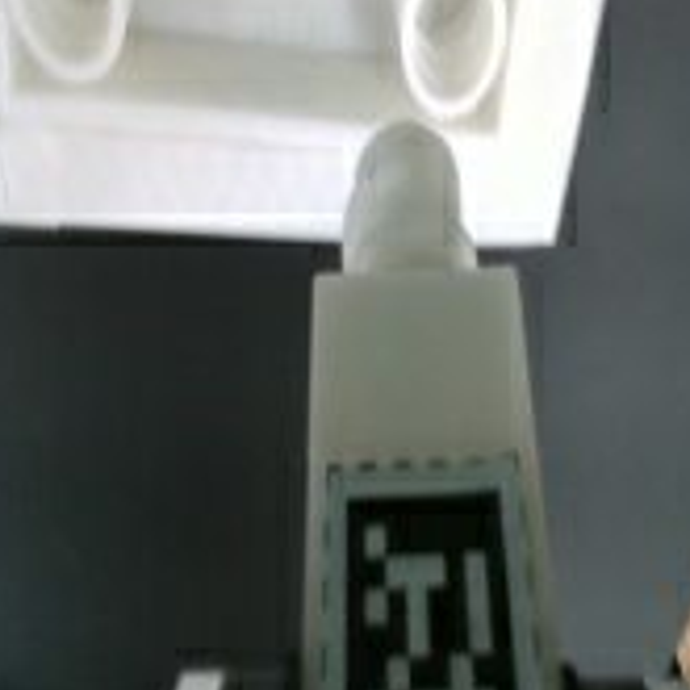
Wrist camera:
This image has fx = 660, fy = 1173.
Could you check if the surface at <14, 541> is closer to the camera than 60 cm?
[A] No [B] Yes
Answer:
[B] Yes
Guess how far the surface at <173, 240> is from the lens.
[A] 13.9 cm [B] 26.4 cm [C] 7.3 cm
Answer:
[B] 26.4 cm
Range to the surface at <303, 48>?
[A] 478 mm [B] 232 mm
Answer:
[B] 232 mm
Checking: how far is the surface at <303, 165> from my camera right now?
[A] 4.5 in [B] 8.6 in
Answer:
[B] 8.6 in
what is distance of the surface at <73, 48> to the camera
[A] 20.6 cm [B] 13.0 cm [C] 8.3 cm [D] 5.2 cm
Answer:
[A] 20.6 cm
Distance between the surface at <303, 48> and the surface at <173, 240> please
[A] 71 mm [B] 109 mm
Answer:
[A] 71 mm
